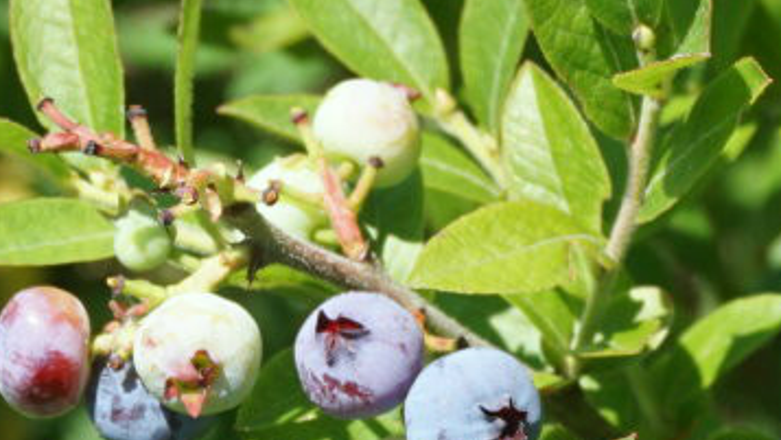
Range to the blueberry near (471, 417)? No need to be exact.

12 in

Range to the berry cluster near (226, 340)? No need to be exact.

12 in

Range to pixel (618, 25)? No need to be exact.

13 in

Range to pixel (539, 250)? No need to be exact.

13 in

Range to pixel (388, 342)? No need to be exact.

12 in

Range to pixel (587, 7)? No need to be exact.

13 in

